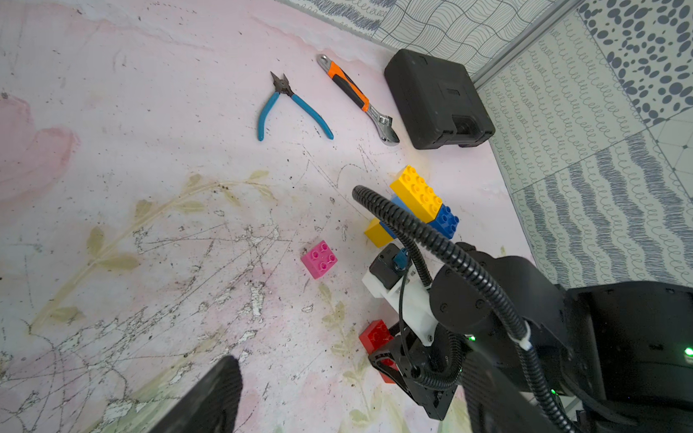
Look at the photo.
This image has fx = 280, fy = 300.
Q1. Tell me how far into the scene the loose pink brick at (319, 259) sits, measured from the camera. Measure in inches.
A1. Approximately 13.7 inches.

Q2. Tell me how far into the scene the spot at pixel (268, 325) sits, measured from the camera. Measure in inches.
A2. Approximately 12.2 inches.

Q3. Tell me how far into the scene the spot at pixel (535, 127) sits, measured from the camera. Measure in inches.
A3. Approximately 28.7 inches.

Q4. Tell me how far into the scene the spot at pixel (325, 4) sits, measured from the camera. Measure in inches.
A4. Approximately 22.0 inches.

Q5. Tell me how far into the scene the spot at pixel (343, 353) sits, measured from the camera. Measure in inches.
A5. Approximately 13.5 inches.

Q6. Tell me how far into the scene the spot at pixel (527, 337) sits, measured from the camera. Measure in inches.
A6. Approximately 6.4 inches.

